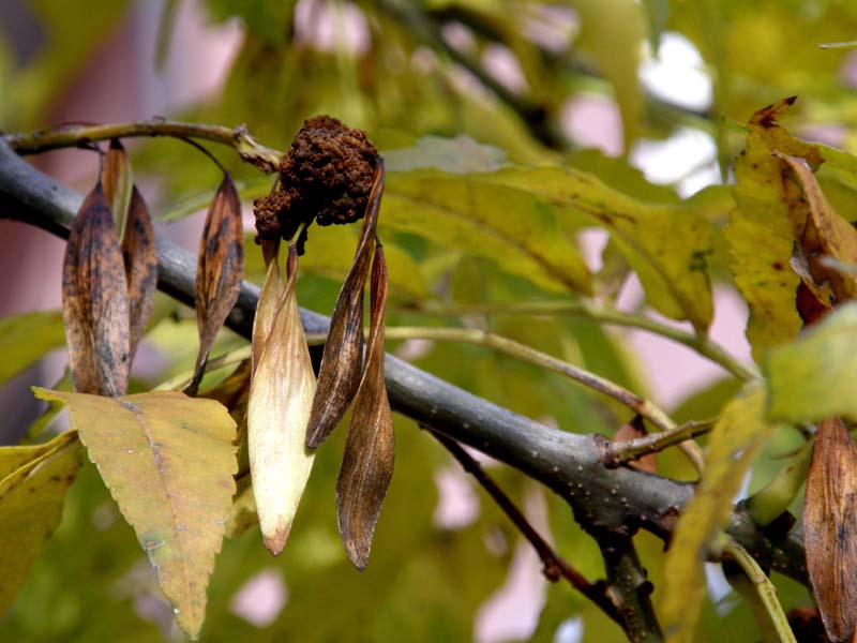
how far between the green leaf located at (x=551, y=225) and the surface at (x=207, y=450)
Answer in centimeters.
About 9 centimeters.
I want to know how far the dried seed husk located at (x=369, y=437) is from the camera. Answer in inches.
About 7 inches.
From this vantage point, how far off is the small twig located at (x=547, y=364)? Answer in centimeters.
About 21 centimeters.
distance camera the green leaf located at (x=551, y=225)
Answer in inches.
About 10 inches.
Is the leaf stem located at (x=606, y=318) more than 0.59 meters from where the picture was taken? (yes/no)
No.
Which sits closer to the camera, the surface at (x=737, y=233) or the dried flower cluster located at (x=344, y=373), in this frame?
The dried flower cluster located at (x=344, y=373).
